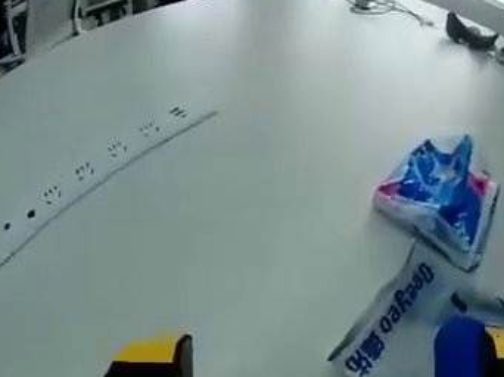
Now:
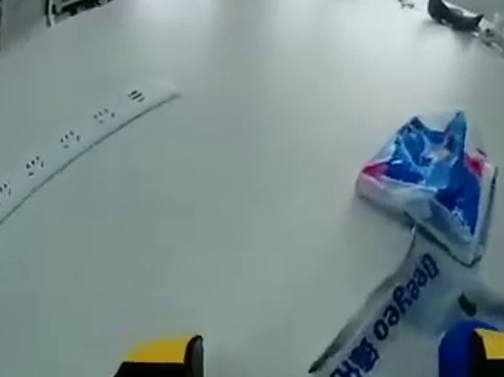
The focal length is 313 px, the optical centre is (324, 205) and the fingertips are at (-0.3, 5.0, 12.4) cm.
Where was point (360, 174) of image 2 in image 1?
[376, 192]
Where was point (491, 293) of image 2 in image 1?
[479, 293]
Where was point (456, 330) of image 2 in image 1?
[451, 325]
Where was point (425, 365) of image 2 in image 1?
[426, 355]
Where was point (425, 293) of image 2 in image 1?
[421, 294]
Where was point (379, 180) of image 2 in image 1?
[392, 198]
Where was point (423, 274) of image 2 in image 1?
[420, 279]
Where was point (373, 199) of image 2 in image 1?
[388, 213]
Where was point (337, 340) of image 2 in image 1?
[351, 333]
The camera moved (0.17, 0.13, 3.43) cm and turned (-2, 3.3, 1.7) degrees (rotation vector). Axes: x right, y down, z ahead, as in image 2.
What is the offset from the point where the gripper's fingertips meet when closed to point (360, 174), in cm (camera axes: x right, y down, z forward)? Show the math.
Same point in image 1: (376, 192)
Lens distortion: small
Corrected for the turn = (376, 192) rotated by (2, -3.3, -1.7) degrees = (357, 180)
Disparity in y = 180 - 174 = 6 px, too small to triangulate
Estimated depth ≈ 22.5 cm
Right of the camera = (x - centre x) * depth / focal length = (360 - 324) * 22.5 / 313 = 2.6 cm
Down from the camera = (y - centre y) * depth / focal length = (174 - 205) * 22.5 / 313 = -2.2 cm
From the fingertips = (right, down, depth) - fingertips = (2.6, -2.2, 22.5) - (-0.3, 5.0, 12.4) = (2.9, -7.2, 10.1) cm
Would the fingertips close on that exact spot? no
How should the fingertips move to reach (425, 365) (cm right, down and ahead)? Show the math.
Same point in image 1: (426, 355)
Lens distortion: large, but it has little effect on this depth
Corrected for the turn = (426, 355) rotated by (2, -3.3, -1.7) degrees = (409, 337)
Disparity in y = 337 - 365 = -28 px
Pixels from centre = 337 - 205 = 132 px
Depth = (focal length * move down - pixels from centre * move ahead) / disparity = (313 * 0.13 - 132 * 3.43) / (-28) = (40.69 - 452.76) / (-28) = -412.07 / (-28) = 14.7 cm
Right of the camera ≈ 5.5 cm
Down from the camera ≈ 8.7 cm
From the fingertips = (right, down, depth) - fingertips = (5.5, 8.7, 14.7) - (-0.3, 5.0, 12.4) = (5.8, 3.7, 2.3) cm
Would the fingertips close on that exact spot? no
